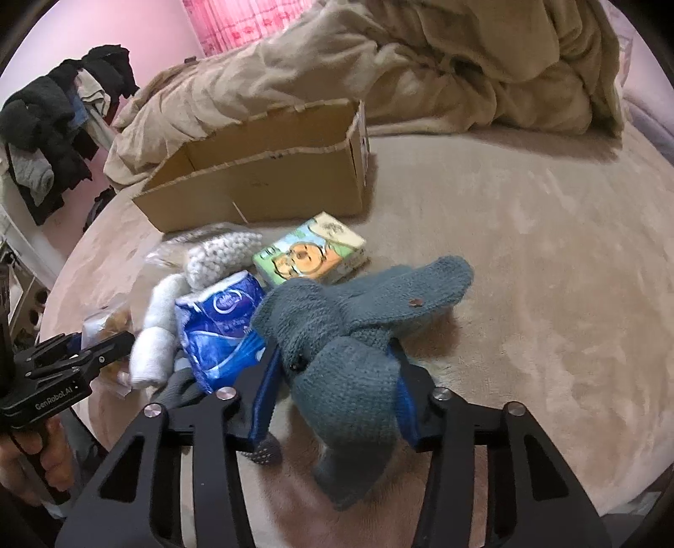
The vector from the point at [119, 269] to the open brown cardboard box at [261, 181] has a length of 10 in.
The vector from the point at [119, 369] to the point at [323, 382] has a length of 7 in.
The vector from the point at [481, 165] to the point at [333, 277] has a length of 8 in.
The vector from the point at [269, 485] to the point at [246, 240] has a length of 6 in.
The open brown cardboard box at [261, 181] has a depth from the camera of 7 in.
Looking through the camera, the point at [481, 165] is about 9 in away.
